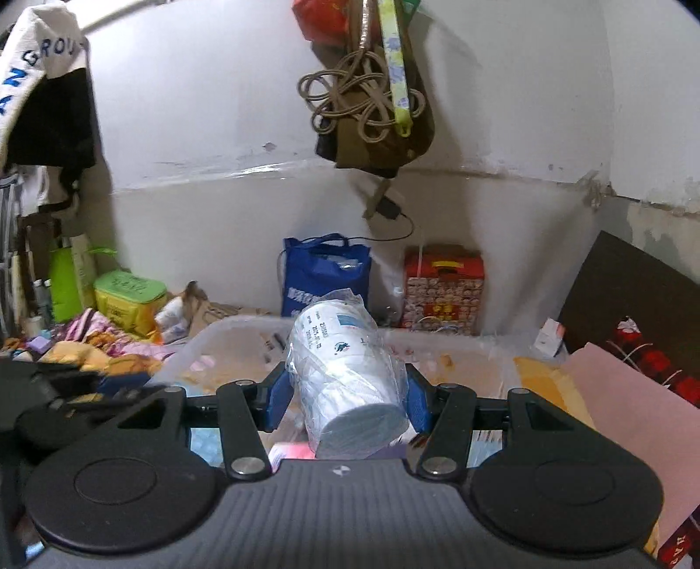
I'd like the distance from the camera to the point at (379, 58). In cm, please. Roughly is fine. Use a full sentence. Relative to the camera, the point at (379, 58) sits at a depth of 57 cm.
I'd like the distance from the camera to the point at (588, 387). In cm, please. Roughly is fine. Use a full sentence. Relative to the camera, the point at (588, 387) sits at a depth of 60 cm.
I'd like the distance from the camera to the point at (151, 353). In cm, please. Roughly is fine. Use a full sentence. Relative to the camera, the point at (151, 353) sits at a depth of 84 cm.
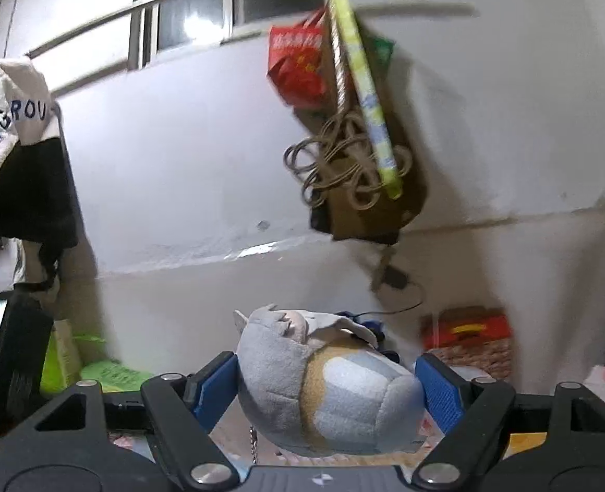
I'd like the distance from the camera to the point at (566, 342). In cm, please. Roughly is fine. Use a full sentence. Relative to the camera, the point at (566, 342) sits at a depth of 94 cm.
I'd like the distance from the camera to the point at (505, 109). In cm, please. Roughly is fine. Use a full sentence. Relative to the camera, the point at (505, 109) sits at a depth of 96 cm.
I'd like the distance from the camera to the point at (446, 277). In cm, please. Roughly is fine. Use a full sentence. Relative to the camera, the point at (446, 277) sits at a depth of 101 cm.
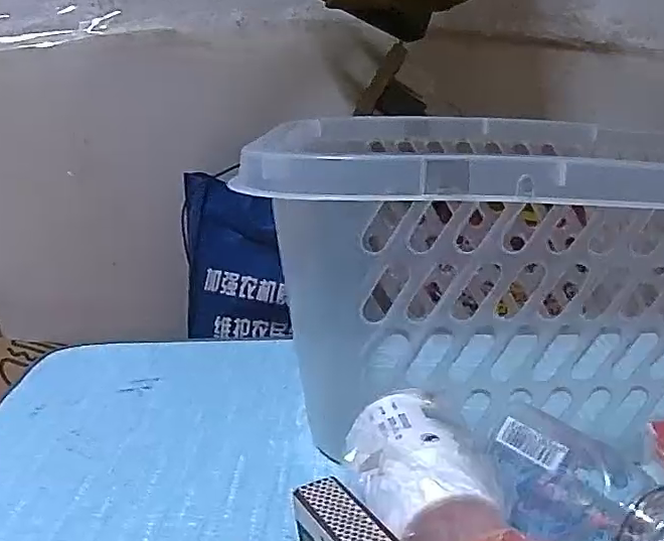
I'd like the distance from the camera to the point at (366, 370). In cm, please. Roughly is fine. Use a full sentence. Relative to the camera, the point at (366, 370) sits at a depth of 31 cm.
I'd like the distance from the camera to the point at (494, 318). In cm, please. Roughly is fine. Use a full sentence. Relative to the camera, the point at (494, 318) sits at a depth of 29 cm.
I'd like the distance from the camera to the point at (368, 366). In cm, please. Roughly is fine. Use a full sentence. Relative to the camera, the point at (368, 366) sits at a depth of 31 cm.
